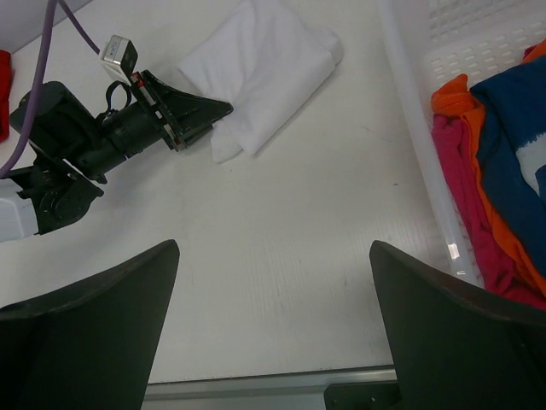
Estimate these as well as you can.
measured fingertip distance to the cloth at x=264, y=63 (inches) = 14.8
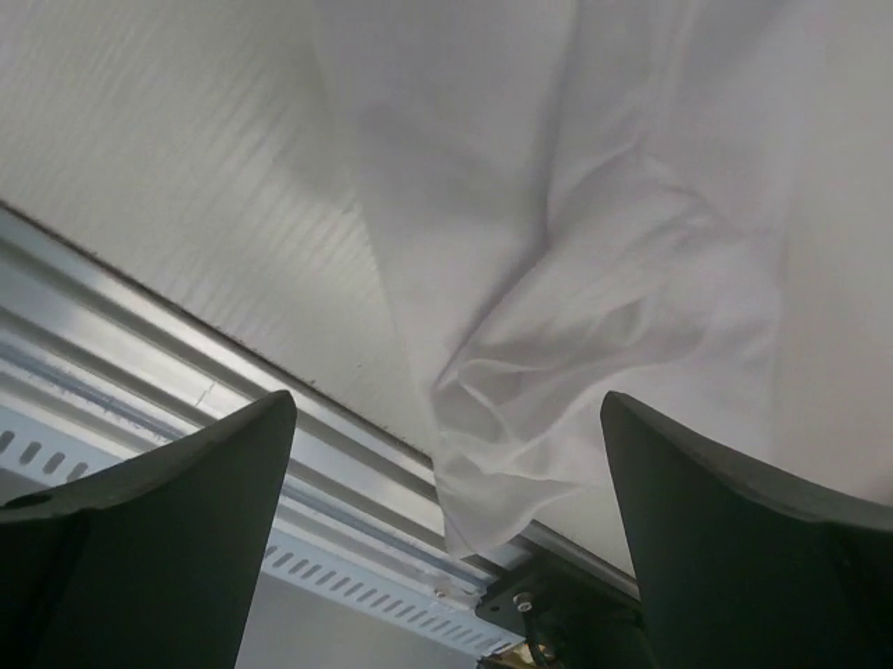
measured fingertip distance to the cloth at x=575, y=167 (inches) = 3.8
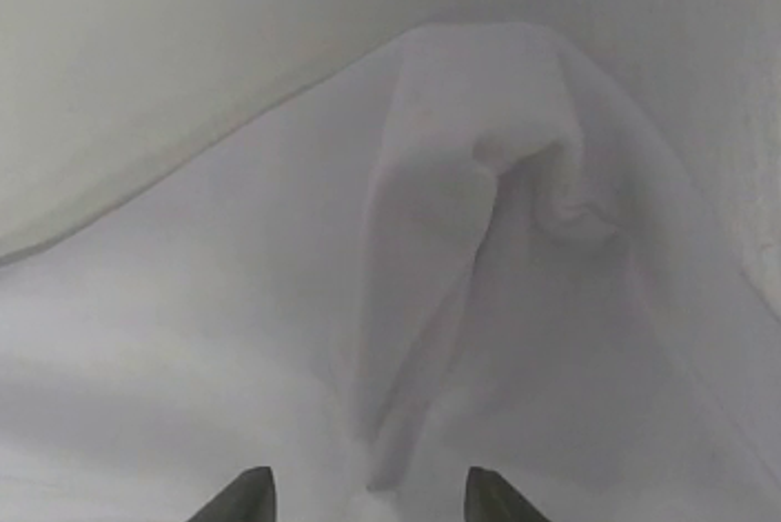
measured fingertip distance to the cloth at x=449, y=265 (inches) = 1.8
